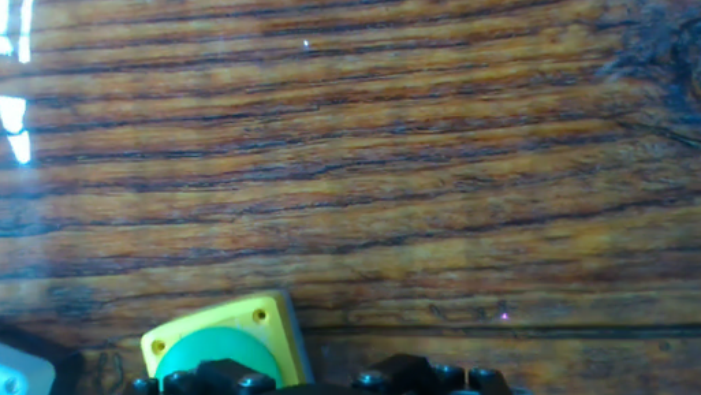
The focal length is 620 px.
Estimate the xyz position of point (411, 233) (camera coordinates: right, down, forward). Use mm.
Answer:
(37, 21, 370)

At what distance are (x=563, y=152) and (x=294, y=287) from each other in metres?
0.179

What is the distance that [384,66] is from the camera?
1.236 ft

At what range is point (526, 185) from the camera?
37.0 centimetres

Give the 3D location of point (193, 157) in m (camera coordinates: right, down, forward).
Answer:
(-0.097, -0.024, 0.376)

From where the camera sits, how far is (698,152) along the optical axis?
369 mm

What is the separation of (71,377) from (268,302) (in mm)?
148

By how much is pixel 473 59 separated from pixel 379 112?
0.213 feet

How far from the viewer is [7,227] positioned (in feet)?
1.233

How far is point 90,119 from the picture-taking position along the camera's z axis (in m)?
0.379

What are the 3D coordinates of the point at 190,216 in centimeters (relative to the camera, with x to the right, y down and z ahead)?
(-9.8, 1.2, 37.4)

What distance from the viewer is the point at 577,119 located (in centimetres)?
37.2

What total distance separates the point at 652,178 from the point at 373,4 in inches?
7.63

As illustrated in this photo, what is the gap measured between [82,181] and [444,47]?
237 millimetres

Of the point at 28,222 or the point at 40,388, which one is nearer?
the point at 40,388

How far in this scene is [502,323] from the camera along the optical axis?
0.366 metres

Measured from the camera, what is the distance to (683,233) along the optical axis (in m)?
0.366

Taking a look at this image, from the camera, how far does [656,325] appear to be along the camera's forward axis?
364 mm

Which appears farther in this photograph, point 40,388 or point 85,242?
point 85,242

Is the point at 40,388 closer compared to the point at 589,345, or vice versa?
the point at 40,388

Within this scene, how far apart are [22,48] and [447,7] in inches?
10.50
